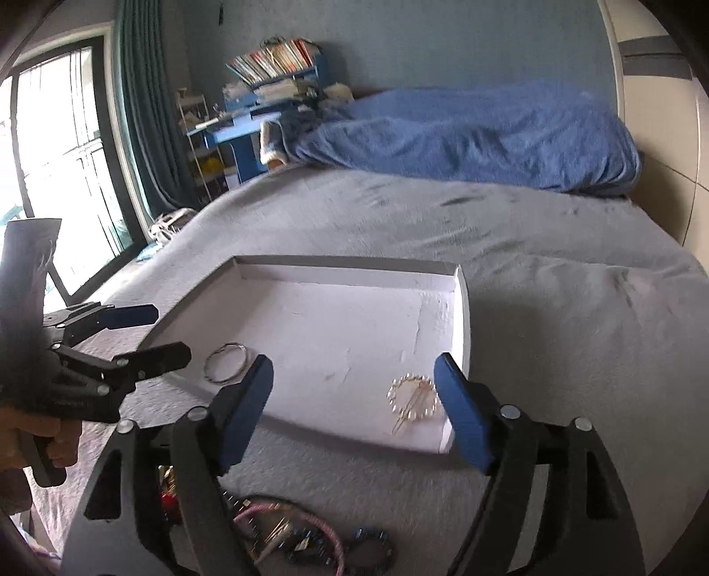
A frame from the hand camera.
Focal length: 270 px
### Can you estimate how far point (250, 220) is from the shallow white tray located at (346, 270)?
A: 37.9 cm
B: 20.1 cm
A

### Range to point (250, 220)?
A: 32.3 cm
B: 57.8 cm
B

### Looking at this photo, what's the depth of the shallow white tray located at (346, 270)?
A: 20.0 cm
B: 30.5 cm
B

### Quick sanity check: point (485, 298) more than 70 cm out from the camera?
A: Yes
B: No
B

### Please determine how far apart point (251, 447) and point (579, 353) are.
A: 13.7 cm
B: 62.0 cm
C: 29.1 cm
C

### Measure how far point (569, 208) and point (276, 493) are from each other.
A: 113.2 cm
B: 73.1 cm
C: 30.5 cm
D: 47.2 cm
B

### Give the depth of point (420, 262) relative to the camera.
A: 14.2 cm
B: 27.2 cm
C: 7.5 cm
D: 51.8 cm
B

